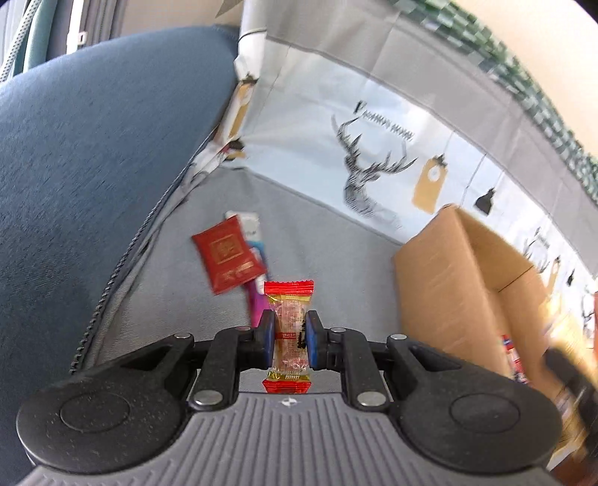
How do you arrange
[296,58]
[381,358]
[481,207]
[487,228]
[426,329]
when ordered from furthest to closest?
[481,207] > [296,58] > [487,228] > [426,329] > [381,358]

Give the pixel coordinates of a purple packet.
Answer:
(257, 299)

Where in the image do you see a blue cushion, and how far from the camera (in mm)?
(86, 186), 128 mm

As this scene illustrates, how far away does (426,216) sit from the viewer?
21.14 inches

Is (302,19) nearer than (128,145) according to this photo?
No

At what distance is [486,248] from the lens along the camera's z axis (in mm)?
378

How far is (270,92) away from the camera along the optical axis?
17.84 inches

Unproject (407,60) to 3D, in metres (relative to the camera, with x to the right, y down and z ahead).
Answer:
(0.227, -0.371, 0.414)

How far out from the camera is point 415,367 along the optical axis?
0.242 feet

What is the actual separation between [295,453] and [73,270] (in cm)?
15.6

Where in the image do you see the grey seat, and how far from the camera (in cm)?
[318, 257], 35.7 cm

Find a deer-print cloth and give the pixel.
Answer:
(373, 168)

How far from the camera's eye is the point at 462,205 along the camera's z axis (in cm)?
55.5

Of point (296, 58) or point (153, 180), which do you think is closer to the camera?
point (153, 180)

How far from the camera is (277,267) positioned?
0.320 meters

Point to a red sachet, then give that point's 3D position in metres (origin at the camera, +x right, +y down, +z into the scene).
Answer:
(226, 254), at (-0.068, 0.004, 0.286)

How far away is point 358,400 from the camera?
0.199 ft

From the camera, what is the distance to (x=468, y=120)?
0.465m

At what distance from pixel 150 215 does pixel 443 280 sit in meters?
0.332

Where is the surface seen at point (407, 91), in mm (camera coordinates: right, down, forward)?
(229, -314, 451)

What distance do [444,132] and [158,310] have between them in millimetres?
596

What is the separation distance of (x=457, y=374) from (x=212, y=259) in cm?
25.7
